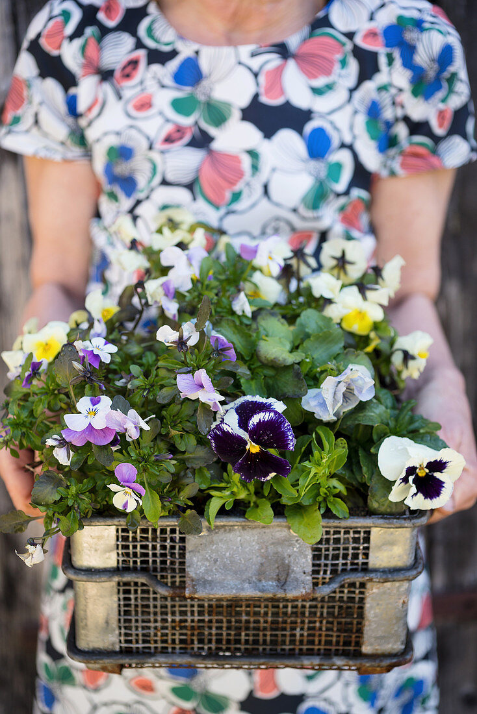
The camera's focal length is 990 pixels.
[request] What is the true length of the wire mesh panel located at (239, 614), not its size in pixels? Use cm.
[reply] 21.4 cm
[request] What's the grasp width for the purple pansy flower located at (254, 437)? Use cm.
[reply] 6.8 cm
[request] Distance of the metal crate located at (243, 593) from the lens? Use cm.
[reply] 83.4 cm
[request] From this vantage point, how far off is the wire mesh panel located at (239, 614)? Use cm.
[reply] 86.9 cm
